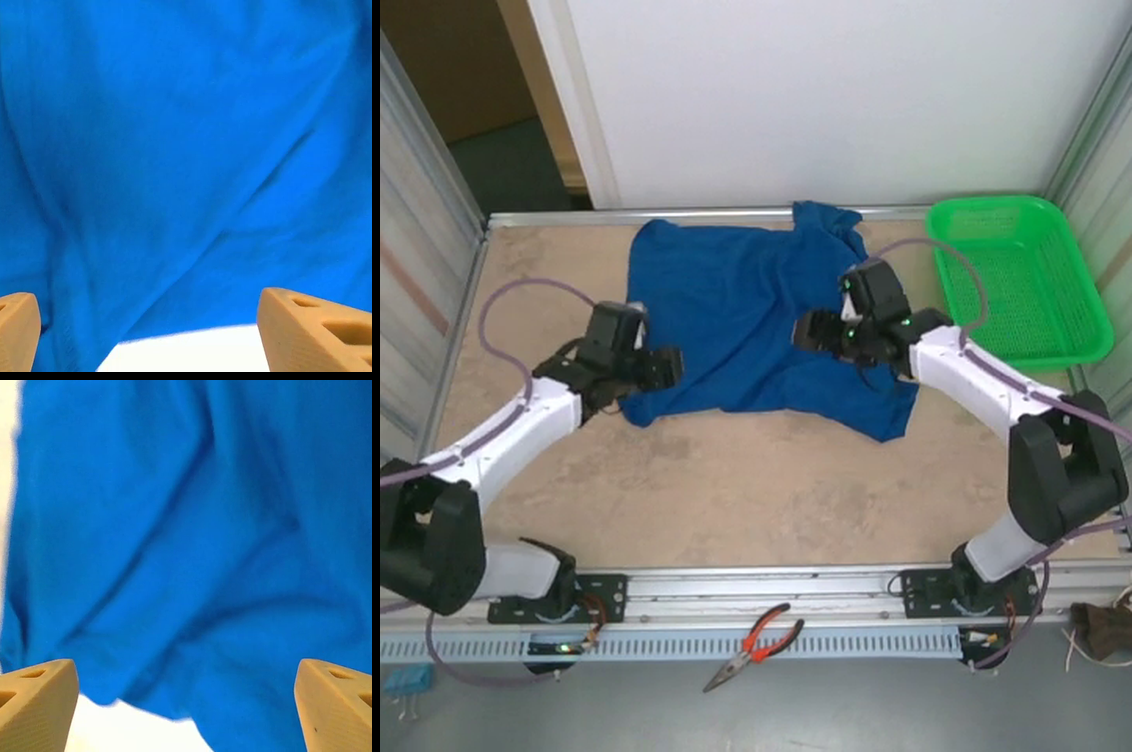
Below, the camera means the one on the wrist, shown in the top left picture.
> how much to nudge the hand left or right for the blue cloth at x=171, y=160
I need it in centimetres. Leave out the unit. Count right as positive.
+1.7
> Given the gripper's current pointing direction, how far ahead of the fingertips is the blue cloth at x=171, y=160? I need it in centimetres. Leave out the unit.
13.1
